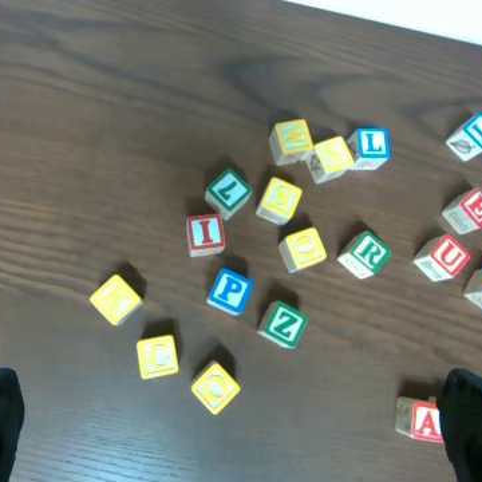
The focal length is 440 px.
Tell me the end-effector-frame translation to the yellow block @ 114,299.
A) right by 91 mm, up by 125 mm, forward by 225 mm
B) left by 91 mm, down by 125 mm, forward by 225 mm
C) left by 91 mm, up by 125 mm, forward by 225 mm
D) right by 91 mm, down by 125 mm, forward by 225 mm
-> B) left by 91 mm, down by 125 mm, forward by 225 mm
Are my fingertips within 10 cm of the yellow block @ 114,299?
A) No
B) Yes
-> A) No
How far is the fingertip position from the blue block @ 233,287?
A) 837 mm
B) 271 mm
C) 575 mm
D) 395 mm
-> B) 271 mm
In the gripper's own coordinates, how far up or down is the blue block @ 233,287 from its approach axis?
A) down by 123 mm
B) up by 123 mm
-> A) down by 123 mm
